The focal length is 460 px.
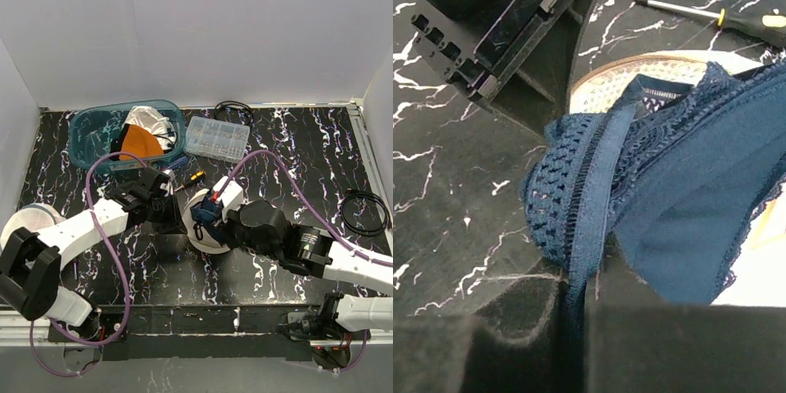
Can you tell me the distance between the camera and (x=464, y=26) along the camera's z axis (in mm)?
191

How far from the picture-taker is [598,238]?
0.349 ft

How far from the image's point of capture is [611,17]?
383mm

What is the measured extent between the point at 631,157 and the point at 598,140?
0.011 meters

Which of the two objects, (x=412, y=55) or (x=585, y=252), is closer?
(x=585, y=252)

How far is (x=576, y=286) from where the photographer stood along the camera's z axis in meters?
0.094

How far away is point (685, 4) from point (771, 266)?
0.760 ft

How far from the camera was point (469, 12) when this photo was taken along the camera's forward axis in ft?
0.624

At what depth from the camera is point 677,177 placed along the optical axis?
5.59 inches

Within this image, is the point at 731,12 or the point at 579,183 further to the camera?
the point at 731,12

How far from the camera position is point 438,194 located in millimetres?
349

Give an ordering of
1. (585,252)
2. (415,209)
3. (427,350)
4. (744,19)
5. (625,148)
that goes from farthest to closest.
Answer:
(744,19)
(415,209)
(625,148)
(585,252)
(427,350)

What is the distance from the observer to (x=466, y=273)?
0.337 meters

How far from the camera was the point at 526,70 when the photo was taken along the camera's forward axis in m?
0.224

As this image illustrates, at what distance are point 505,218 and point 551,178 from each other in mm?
233

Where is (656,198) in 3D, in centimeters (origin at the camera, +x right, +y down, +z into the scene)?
(2.1, 0.1, 14.3)

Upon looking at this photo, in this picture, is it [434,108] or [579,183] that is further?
[434,108]

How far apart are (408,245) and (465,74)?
195mm

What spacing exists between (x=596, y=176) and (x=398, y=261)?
26.9 cm

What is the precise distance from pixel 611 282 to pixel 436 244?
0.273 m

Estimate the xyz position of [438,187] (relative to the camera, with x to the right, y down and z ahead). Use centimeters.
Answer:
(-11.4, -0.7, 35.0)

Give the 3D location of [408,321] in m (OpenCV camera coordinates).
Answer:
(-0.013, 0.009, 0.034)

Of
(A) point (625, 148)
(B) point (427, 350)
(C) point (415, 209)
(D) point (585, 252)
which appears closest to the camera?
(B) point (427, 350)
